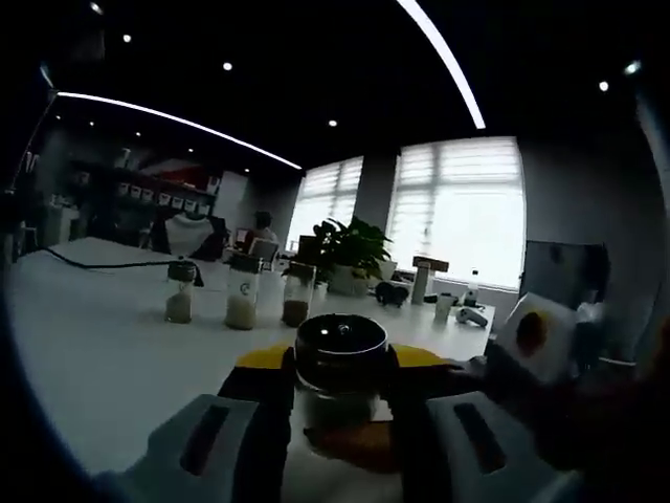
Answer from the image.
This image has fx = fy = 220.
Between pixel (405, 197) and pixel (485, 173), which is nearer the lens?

Pixel (485, 173)

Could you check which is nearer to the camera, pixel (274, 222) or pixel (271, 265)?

Pixel (271, 265)

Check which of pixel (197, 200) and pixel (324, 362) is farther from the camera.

Pixel (197, 200)

